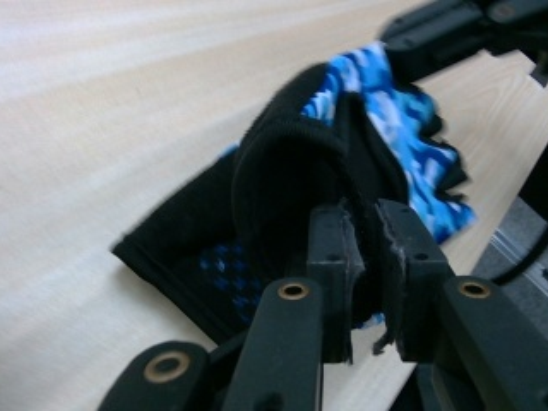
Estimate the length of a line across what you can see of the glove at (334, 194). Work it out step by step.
Physical size ~ 13.0 cm
Opposite edges: (197, 324), (433, 101)
Apparent size = sqrt((433 - 197)**2 + (324 - 101)**2) = 325 px
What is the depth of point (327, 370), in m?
0.14
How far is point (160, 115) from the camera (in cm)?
17.2
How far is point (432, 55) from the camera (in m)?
0.15
